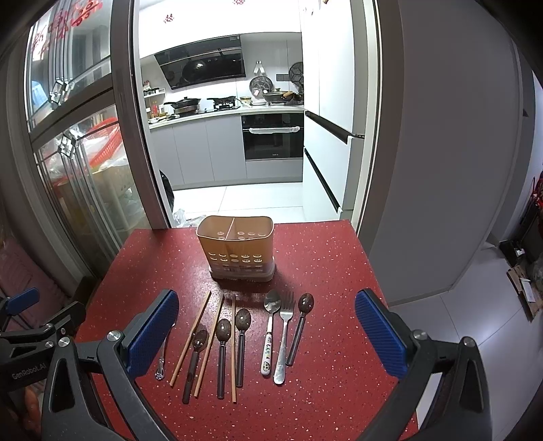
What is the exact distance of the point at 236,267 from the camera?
0.455 m

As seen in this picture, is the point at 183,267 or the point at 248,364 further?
the point at 183,267

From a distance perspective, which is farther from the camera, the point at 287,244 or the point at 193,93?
the point at 193,93

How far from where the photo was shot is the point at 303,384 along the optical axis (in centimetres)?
28.4

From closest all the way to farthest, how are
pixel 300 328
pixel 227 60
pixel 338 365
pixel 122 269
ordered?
pixel 338 365, pixel 300 328, pixel 122 269, pixel 227 60

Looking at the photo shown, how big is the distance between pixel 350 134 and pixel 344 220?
0.283m

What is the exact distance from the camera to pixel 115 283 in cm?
46.9

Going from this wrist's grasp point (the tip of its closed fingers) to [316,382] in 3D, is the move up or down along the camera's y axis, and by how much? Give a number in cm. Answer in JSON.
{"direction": "down", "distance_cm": 22.4}

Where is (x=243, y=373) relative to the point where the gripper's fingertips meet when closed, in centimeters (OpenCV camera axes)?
(-4.0, 21.3, 17.7)

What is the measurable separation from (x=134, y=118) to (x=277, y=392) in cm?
72.1

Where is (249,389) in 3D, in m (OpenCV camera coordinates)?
(-0.027, 0.269, 0.282)

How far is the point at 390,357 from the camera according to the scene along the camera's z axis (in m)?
0.066

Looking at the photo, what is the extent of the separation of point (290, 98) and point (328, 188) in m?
1.373

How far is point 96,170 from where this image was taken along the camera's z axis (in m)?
0.588

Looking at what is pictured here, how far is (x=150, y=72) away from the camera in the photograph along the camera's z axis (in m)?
1.669

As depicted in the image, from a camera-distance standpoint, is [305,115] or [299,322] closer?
[299,322]

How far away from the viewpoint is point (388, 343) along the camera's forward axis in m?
0.070

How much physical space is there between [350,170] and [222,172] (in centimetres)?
163.8

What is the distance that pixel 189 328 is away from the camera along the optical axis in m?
0.380

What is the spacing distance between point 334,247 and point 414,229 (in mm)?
335

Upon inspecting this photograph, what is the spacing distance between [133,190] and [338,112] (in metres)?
0.896

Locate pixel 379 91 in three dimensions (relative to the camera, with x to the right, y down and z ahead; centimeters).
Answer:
(26.5, -32.6, 35.0)

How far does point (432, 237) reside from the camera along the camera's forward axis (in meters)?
0.619

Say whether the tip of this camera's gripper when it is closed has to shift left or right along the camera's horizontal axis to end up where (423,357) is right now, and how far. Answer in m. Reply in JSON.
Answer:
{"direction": "right", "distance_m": 0.058}

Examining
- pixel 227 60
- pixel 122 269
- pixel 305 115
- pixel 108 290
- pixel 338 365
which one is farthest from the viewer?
pixel 227 60

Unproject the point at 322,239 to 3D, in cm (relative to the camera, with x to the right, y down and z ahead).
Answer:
(16.1, 2.2, 58.0)

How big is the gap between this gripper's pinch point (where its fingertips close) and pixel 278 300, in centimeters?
31.5
